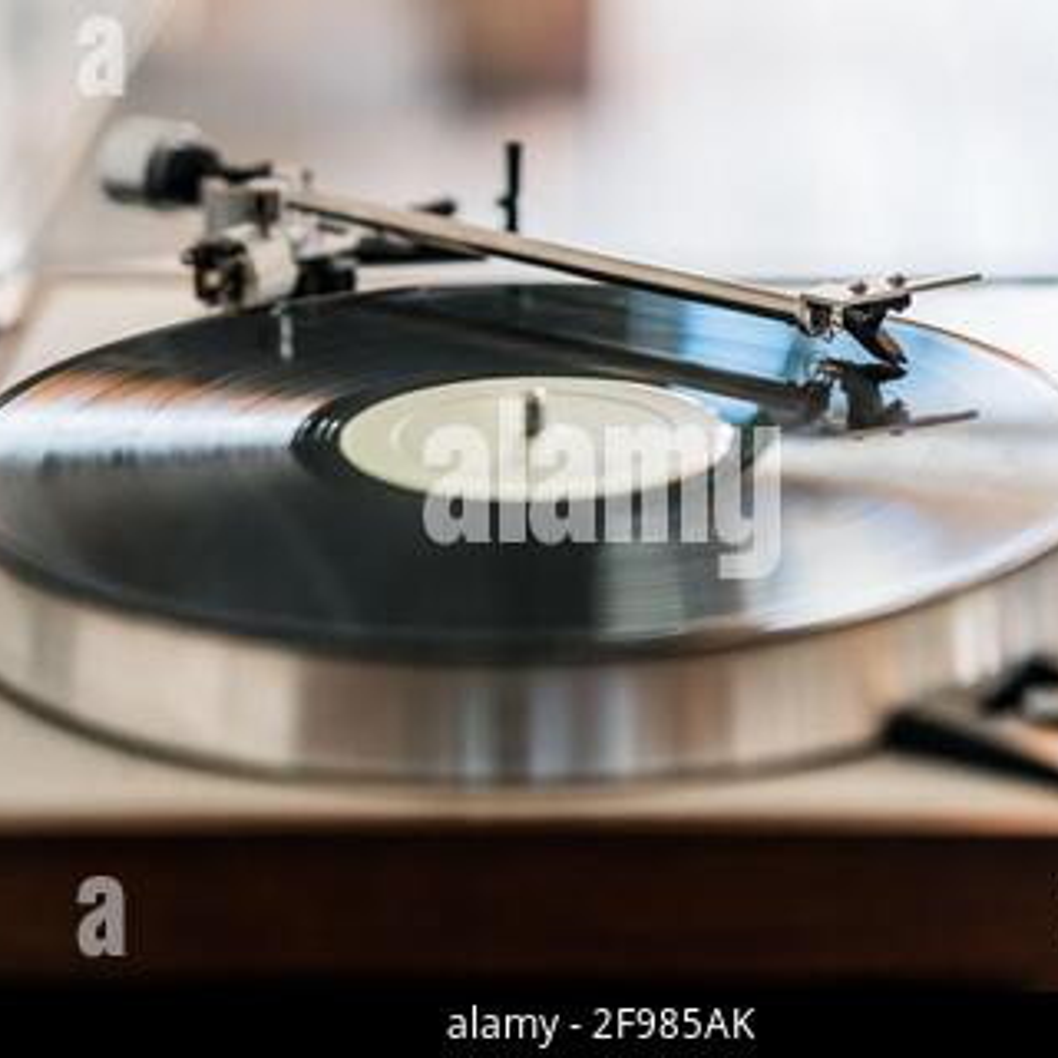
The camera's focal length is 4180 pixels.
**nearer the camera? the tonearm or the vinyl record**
vinyl record

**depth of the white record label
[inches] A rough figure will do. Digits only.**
43

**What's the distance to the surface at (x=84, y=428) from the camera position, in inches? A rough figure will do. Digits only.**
43

